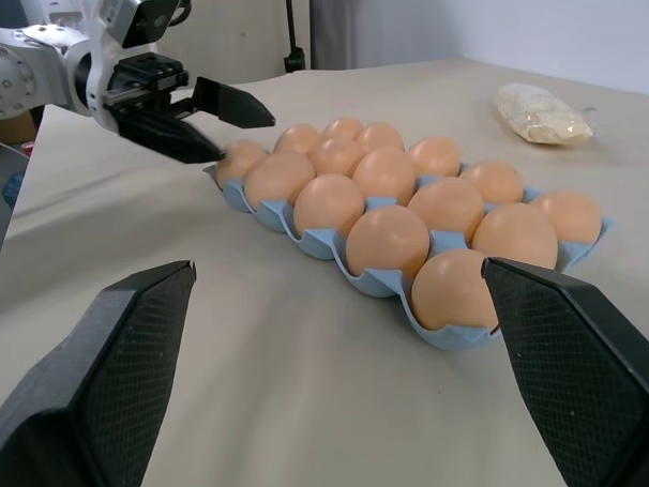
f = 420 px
proximity winner the surface at (230, 202) vs the surface at (206, 458): The surface at (206, 458).
camera range gap the surface at (266, 203) over the surface at (432, 341): 0.065 m.
range to the surface at (331, 199): 0.244 m.
camera range to the surface at (1, 43): 0.286 m.
the surface at (239, 402) camera depth: 0.186 m.
the surface at (206, 458) distance from the surface at (266, 203): 0.147 m.
